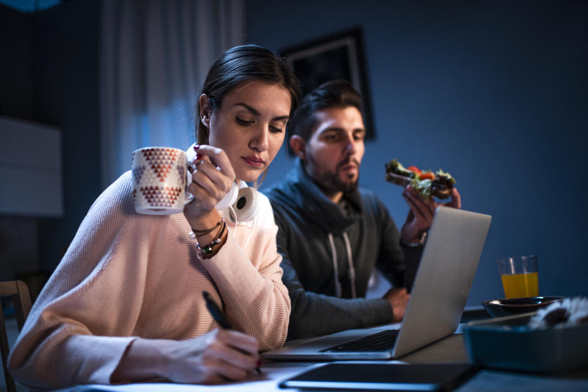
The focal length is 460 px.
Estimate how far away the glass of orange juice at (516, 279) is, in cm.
139.1
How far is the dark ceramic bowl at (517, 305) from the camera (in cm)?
102.9
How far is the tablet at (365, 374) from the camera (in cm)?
65.3
